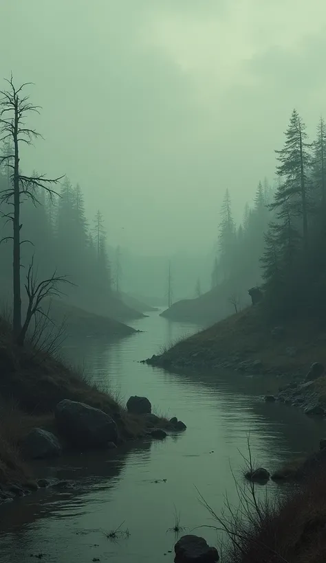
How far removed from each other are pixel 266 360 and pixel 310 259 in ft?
46.6

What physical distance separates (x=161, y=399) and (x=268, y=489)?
80.3ft

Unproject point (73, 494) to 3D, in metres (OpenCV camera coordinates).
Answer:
(-2.89, 6.89, 21.05)

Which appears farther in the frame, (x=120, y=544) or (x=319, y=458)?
(x=319, y=458)

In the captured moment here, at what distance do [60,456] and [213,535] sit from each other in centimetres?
1108

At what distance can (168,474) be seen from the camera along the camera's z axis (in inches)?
961

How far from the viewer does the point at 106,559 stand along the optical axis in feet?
49.5

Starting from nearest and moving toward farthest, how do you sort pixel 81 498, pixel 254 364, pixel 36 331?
1. pixel 81 498
2. pixel 36 331
3. pixel 254 364

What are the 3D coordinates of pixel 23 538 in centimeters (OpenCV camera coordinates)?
(-350, 645, 1633)

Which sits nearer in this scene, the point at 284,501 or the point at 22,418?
the point at 284,501

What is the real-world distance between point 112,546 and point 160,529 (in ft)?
6.45

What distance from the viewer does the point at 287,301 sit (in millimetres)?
68812

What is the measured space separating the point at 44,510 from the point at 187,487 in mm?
5459

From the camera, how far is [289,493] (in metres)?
17.1

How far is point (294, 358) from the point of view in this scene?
199 ft

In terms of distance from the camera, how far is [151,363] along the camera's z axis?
70.4m

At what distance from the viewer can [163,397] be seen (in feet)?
153

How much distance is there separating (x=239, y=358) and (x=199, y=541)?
51241 millimetres

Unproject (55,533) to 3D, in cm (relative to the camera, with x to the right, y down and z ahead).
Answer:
(-278, 651, 1684)

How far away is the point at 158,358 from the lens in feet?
238

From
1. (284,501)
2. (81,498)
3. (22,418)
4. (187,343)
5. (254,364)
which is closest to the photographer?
(284,501)

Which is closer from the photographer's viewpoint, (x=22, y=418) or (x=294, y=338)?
(x=22, y=418)

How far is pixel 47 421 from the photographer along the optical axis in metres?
28.2
